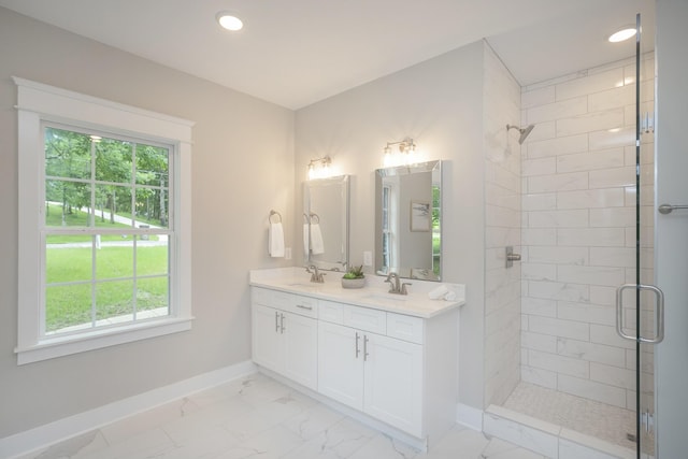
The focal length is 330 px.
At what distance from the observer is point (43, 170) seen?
2205 mm

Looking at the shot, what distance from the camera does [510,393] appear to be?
2.68 metres

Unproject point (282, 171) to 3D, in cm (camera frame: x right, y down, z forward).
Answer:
(-66, -62, 357)

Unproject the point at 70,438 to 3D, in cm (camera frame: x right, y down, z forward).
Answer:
(-181, 138, 219)

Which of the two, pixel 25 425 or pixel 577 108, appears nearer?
pixel 25 425

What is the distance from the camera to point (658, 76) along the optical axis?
154 cm

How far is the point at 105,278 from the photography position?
2471 mm

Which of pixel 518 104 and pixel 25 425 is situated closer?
pixel 25 425

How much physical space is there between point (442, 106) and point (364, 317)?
65.5 inches

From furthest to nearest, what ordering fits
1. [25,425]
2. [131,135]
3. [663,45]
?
[131,135] > [25,425] > [663,45]

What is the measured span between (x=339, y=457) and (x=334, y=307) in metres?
0.93

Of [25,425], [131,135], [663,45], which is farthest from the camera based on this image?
[131,135]

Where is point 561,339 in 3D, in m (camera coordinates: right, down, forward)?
(1.79, 0.90, 2.72)

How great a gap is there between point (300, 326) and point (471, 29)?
8.23 ft

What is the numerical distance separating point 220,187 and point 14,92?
1.42 meters

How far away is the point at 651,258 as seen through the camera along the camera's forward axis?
156cm

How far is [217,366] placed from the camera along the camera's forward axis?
301 cm

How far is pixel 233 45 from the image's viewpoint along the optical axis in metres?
2.41

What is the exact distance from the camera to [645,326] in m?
1.54

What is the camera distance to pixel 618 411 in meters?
2.43

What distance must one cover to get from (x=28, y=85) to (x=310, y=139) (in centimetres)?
216

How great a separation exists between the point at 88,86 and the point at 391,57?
2.19 meters
